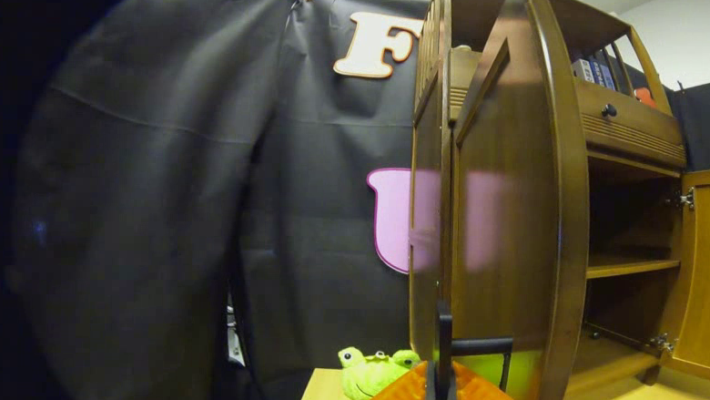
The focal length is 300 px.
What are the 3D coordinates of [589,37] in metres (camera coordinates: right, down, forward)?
(0.625, -0.603, 0.530)

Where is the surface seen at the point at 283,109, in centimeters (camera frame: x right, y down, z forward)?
(-19.4, -25.9, 70.3)

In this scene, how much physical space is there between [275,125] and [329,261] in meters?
0.392

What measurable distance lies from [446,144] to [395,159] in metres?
0.376

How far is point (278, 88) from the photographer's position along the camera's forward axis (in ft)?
2.166

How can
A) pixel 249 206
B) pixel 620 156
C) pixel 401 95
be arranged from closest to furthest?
pixel 620 156 < pixel 249 206 < pixel 401 95

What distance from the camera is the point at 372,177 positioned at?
0.709m

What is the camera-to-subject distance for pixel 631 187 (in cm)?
47.7

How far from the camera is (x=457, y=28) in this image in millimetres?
686

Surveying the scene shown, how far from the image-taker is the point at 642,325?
367 mm

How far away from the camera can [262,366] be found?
0.556 metres

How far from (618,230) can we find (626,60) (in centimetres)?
85.3

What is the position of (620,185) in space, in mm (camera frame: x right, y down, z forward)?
(658, -68, 512)

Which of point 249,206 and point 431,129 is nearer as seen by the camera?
point 431,129

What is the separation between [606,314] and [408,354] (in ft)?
2.044

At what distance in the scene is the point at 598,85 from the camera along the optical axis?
33.9 cm

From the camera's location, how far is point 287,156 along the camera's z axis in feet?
2.348

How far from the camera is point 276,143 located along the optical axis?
26.80 inches

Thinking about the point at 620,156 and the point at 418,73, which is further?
the point at 418,73

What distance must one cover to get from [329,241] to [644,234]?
771 millimetres

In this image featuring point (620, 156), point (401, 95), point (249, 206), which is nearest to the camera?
point (620, 156)

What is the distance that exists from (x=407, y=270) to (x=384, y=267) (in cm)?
5.6
